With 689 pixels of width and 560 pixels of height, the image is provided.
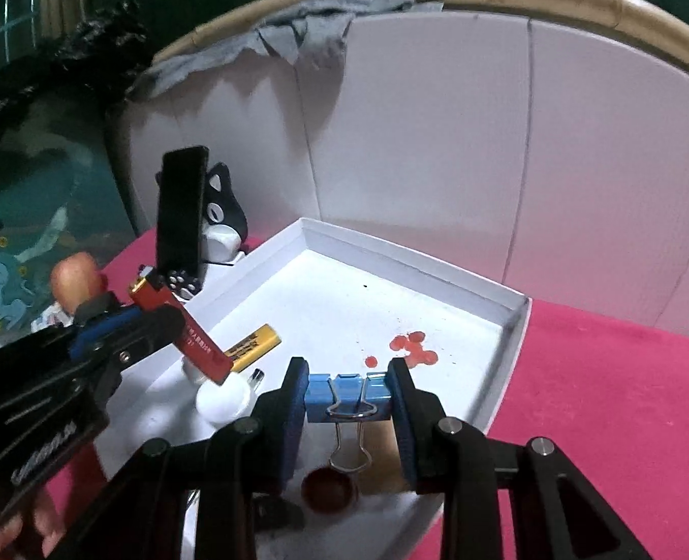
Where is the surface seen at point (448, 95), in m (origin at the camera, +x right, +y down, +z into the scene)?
(0.078, -0.139, 0.198)

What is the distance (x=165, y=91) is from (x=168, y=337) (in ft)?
1.131

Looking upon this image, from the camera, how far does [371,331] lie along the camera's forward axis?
0.265 m

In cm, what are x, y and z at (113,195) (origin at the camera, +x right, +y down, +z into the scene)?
(-38.5, -14.2, 40.6)

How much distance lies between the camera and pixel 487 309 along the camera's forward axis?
25.0 cm

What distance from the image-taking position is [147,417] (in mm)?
215

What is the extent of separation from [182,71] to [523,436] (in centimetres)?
47.4

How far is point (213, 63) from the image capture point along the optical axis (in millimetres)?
246

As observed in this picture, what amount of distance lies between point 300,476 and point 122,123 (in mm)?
544

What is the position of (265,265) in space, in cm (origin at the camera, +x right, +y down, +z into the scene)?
(-8.3, -1.6, 32.2)

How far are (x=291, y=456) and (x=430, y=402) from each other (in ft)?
0.152

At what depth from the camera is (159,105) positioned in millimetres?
317

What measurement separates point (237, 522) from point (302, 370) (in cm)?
6.7

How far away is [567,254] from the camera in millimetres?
226

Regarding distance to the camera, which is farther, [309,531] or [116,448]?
[116,448]

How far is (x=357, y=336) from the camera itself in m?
0.263

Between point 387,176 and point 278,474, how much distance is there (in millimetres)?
251

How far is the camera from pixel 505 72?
0.544 feet

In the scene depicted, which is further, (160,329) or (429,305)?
(429,305)

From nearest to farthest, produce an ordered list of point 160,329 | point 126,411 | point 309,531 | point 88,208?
1. point 160,329
2. point 309,531
3. point 126,411
4. point 88,208

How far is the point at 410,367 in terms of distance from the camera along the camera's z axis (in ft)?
0.766

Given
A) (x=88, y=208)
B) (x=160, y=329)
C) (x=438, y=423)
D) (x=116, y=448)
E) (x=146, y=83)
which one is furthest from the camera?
(x=88, y=208)
